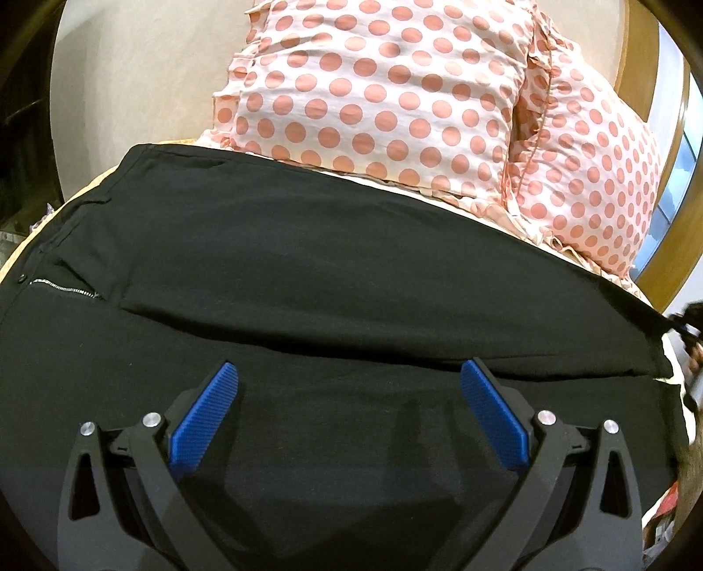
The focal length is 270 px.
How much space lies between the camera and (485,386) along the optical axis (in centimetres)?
8.6

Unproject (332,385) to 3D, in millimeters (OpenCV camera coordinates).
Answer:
(-9, 50, 128)

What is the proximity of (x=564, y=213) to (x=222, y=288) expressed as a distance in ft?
1.58

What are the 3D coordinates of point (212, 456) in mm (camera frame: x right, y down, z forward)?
(-60, 73, 87)

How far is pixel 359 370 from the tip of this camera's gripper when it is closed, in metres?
0.01

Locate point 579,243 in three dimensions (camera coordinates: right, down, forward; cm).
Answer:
(40.8, -7.8, 34.6)

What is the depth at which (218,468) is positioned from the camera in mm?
84

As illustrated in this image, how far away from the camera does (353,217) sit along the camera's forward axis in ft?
0.77

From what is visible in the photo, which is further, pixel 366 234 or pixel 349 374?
pixel 366 234

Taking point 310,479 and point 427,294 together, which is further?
point 427,294

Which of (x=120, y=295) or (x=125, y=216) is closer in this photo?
(x=120, y=295)

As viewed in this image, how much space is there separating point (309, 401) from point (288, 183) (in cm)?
22.0

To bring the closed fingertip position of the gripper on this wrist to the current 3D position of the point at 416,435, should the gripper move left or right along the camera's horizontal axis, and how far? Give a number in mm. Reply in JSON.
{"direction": "right", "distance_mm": 33}

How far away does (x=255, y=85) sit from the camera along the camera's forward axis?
0.27 m

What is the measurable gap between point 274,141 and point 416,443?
365mm

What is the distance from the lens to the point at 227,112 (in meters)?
0.33

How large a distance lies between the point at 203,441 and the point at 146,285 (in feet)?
0.37

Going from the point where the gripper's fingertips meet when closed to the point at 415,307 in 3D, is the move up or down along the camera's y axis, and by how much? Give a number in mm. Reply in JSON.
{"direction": "up", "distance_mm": 22}

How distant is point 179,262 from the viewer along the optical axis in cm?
14.6

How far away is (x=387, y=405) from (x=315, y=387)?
38 mm

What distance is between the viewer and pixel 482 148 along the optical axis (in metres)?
0.31

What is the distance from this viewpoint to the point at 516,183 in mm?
380

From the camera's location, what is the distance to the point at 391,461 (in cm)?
10.5

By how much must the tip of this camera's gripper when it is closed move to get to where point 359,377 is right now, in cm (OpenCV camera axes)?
(0.5, 1.3, 0.4)

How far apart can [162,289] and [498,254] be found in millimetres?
267

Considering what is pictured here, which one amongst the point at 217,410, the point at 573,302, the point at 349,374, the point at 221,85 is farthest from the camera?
the point at 221,85

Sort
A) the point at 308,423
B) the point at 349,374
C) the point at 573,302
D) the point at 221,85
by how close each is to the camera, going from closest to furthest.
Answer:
the point at 308,423 → the point at 349,374 → the point at 573,302 → the point at 221,85
